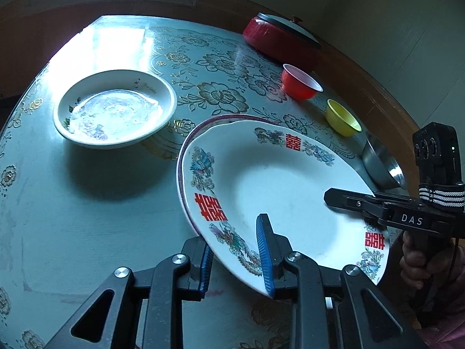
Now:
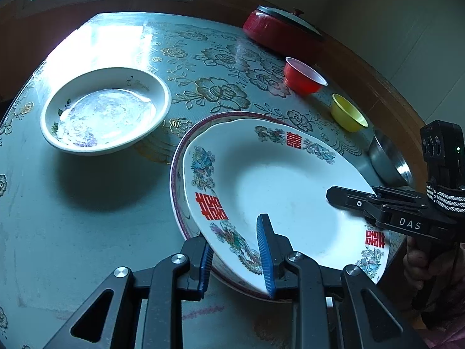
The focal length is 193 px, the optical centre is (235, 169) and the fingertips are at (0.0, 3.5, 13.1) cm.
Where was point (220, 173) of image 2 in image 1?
[219, 174]
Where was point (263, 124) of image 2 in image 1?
[262, 126]
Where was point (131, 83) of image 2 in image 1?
[138, 85]
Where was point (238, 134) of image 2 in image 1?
[237, 135]
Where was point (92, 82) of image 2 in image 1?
[101, 82]
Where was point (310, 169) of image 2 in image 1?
[310, 171]
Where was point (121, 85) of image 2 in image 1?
[128, 86]
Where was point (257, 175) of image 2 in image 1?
[256, 176]
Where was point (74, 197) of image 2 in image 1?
[84, 187]
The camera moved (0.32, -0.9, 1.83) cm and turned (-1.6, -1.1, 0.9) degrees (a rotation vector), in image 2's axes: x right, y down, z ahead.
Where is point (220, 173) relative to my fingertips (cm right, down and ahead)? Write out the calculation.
Match in image 1: (219, 174)
Lens distortion: small
With the camera's turn undone = (219, 174) rotated by (1.6, 1.1, -0.9) degrees = (223, 169)
Disparity in y = 169 - 173 = -4 px, too small to triangulate
Estimated depth ~ 15.2 cm
Right of the camera = (x - centre x) * depth / focal length = (220 - 235) * 15.2 / 193 = -1.2 cm
Down from the camera = (y - centre y) * depth / focal length = (173 - 169) * 15.2 / 193 = 0.3 cm
Offset = (right, down, depth) - fingertips = (-1.2, 0.3, 15.2) - (0.0, 3.5, 13.1) = (-1.2, -3.2, 2.1) cm
If I closed now, would that point be between the fingertips? no
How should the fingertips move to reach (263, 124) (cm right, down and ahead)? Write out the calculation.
Match in image 1: (262, 126)
Lens distortion: small
With the camera's turn undone = (262, 126) rotated by (1.6, 1.1, -0.9) degrees = (265, 120)
Disparity in y = 120 - 124 = -4 px, too small to triangulate
Estimated depth ~ 20.4 cm
Right of the camera ~ 3.1 cm
Down from the camera ~ -4.9 cm
Offset = (right, down, depth) - fingertips = (3.1, -4.9, 20.4) - (0.0, 3.5, 13.1) = (3.1, -8.4, 7.3) cm
If I closed now, would that point be between the fingertips? no
